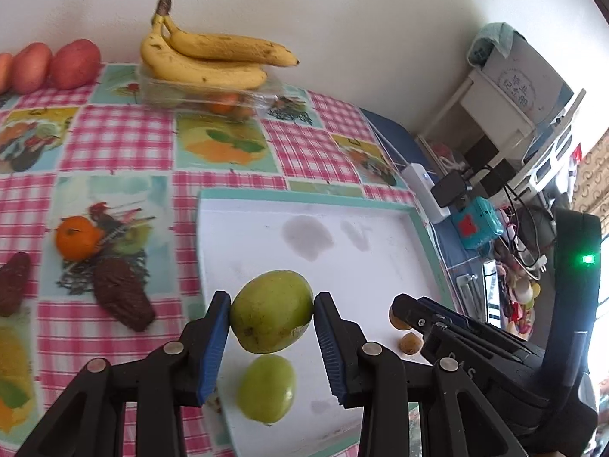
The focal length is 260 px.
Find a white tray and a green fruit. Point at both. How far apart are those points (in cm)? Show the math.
White tray: pixel (380, 256), depth: about 29.2 cm
Green fruit: pixel (273, 309), depth: about 10.8 cm
Gap across the image: about 13.0 cm
Depth gap = 29.2 - 10.8 = 18.4 cm
Straight-line distance = sqrt(gap across the image^2 + depth gap^2) = sqrt(13.0^2 + 18.4^2) = 22.5 cm
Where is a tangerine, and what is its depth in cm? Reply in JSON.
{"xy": [76, 238], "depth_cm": 15.5}
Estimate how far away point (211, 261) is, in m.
0.21
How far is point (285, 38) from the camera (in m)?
0.37
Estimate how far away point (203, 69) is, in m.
0.25
